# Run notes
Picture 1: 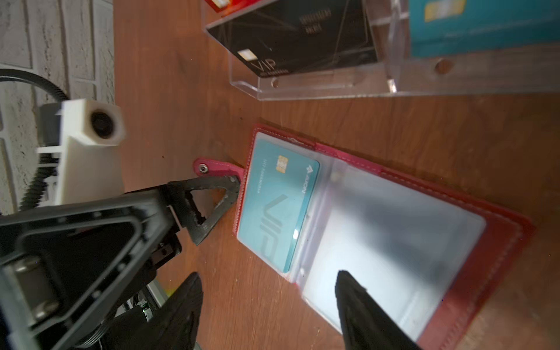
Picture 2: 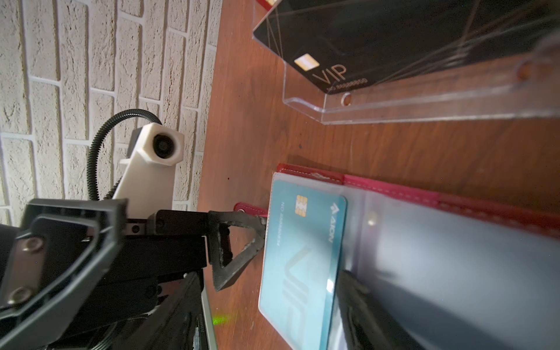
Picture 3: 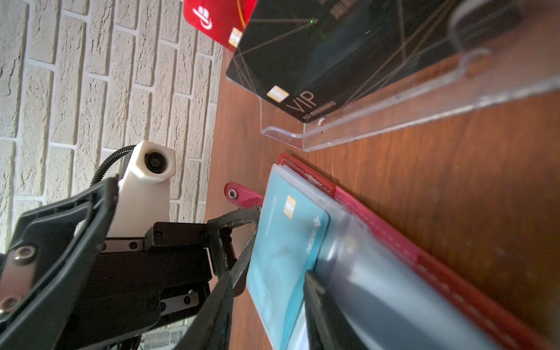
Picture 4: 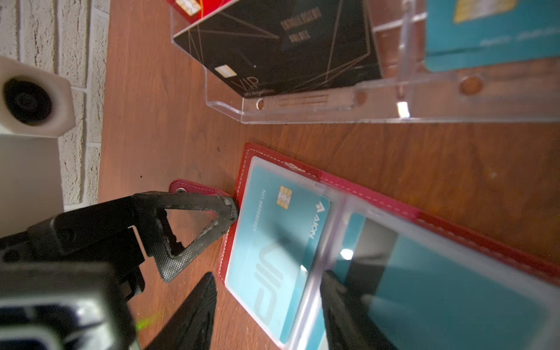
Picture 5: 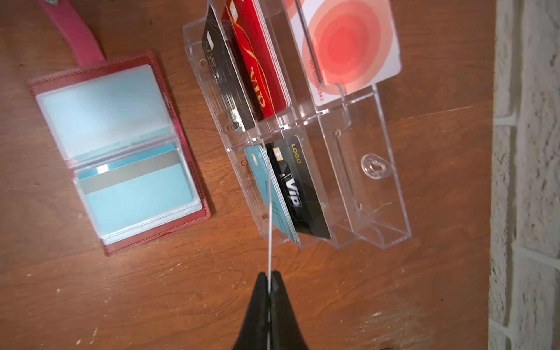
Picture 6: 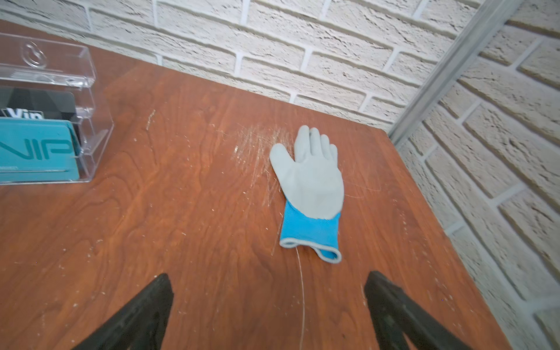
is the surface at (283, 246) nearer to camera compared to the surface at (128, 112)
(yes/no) Yes.
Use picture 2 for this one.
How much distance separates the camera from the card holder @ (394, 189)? 3.2 inches.
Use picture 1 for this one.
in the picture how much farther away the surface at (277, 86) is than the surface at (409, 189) 1.9 inches.
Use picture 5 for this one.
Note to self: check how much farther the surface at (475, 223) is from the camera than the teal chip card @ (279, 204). 4.9 inches.
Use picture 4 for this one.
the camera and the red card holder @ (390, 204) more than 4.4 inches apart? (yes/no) No.
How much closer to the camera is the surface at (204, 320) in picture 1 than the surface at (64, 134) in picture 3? 7.0 inches.
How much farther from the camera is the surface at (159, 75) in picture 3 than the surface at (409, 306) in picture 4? 16.9 inches.
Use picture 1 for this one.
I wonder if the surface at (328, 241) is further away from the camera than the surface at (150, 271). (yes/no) No.
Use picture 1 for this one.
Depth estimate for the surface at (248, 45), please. 4.7 inches.
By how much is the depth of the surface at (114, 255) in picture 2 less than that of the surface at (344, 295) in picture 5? 7.1 inches.
